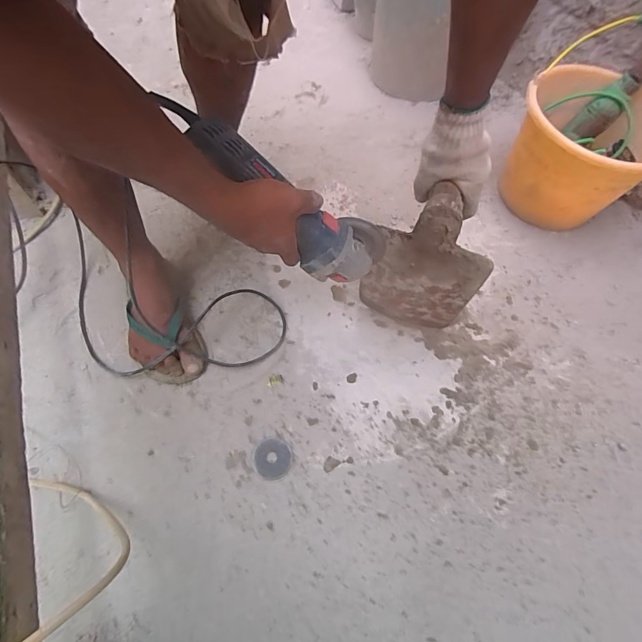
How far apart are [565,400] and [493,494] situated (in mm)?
202

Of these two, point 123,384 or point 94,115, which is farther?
point 123,384

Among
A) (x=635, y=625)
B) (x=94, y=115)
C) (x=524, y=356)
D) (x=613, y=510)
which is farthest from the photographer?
(x=524, y=356)

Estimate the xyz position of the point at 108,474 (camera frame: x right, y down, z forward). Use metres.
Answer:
(-0.312, 0.224, 0.560)

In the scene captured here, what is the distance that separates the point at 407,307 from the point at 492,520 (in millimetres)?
336

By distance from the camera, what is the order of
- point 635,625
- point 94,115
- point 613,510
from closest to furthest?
point 94,115 < point 635,625 < point 613,510

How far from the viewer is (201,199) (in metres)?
0.359

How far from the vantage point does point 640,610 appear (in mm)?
488

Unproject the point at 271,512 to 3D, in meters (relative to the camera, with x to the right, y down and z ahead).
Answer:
(-0.070, 0.272, 0.544)

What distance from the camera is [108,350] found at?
665 millimetres

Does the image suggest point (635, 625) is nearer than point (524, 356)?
Yes

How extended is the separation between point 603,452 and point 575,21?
899 mm

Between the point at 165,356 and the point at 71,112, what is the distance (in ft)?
1.310

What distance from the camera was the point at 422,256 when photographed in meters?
0.518

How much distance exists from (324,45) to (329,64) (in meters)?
0.082

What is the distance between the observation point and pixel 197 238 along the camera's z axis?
783mm

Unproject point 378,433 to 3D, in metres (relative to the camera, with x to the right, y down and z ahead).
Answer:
(0.089, 0.176, 0.600)

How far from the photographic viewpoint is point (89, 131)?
0.298 meters

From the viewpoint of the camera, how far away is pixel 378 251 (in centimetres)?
54.9

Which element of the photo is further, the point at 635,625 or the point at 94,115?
the point at 635,625

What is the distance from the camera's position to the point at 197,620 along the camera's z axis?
0.487 m

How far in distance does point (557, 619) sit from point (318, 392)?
0.426m

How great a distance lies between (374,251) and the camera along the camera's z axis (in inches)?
21.72
